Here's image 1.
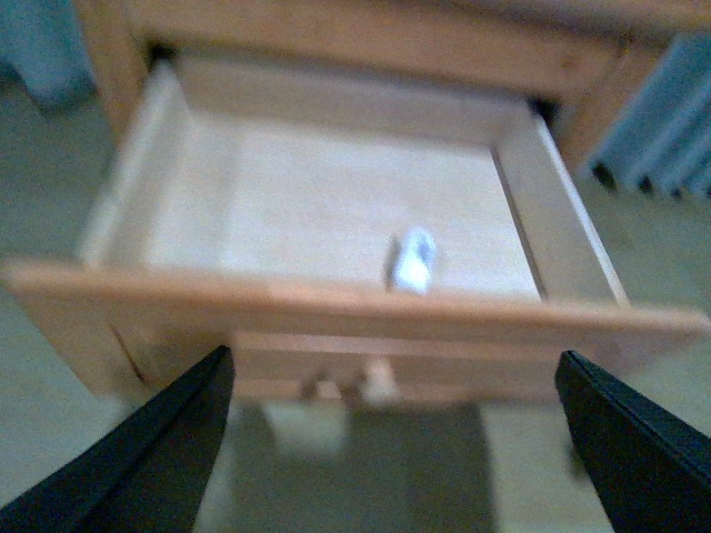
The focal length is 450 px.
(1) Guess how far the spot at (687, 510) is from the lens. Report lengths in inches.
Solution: ~3 inches
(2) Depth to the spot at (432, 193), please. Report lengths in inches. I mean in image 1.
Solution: ~17 inches
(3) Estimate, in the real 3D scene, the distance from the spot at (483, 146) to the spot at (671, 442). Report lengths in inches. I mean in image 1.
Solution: ~18 inches
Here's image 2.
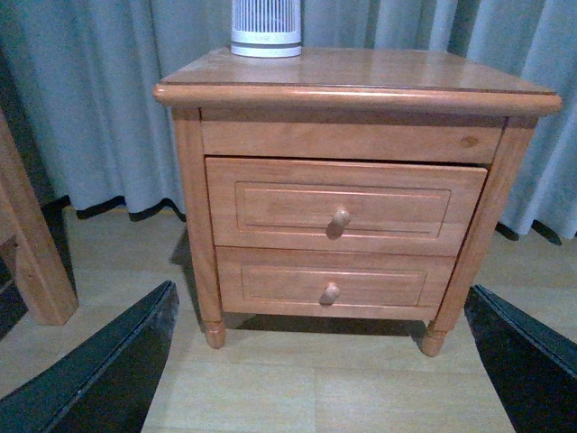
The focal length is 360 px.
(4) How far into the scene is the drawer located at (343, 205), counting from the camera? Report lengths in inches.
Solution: ~19 inches
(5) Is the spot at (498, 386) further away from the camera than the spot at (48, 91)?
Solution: No
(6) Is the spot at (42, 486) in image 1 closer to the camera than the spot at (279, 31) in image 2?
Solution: Yes
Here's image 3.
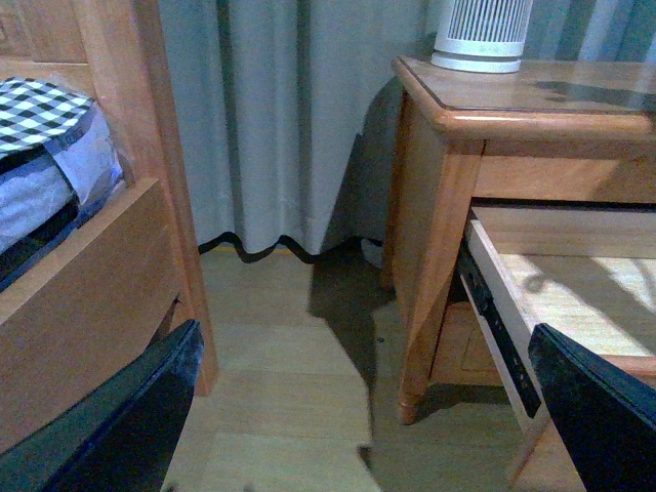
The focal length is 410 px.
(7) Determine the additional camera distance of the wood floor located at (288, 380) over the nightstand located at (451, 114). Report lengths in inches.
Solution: ~13 inches
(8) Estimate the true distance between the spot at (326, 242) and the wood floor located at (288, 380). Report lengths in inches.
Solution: ~16 inches
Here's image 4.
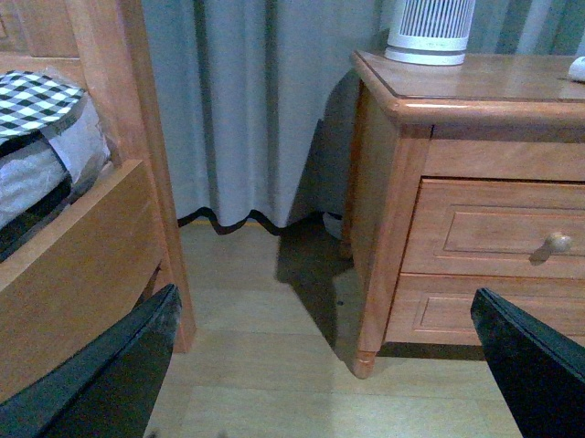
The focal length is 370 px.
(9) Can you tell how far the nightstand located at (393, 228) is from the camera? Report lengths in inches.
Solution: ~18 inches
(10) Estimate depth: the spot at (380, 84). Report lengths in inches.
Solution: ~17 inches
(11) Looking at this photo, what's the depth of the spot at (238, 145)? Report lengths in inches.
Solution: ~37 inches
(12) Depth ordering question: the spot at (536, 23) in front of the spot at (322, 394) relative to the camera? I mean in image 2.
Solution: No
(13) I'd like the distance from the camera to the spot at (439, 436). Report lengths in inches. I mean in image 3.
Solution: ~25 inches
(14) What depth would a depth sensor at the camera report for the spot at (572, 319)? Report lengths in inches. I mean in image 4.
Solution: ~21 inches
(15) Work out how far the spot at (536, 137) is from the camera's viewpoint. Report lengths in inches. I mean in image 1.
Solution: ~17 inches
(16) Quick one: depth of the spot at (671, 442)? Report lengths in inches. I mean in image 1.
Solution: ~3 inches
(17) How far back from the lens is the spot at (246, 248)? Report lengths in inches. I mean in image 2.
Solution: ~20 inches
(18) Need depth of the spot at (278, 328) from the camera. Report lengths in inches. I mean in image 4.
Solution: ~29 inches
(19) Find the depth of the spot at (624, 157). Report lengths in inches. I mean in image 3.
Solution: ~16 inches
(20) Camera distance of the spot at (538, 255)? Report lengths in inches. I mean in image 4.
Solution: ~19 inches
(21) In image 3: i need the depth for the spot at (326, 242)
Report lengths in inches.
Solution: ~40 inches
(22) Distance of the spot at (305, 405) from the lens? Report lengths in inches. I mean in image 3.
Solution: ~26 inches
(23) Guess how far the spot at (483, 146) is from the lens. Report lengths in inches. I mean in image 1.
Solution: ~19 inches
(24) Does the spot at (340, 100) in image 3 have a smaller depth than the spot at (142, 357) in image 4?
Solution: No
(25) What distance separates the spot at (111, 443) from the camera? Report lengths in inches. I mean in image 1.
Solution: ~3 inches
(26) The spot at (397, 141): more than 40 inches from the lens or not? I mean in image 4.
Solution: No
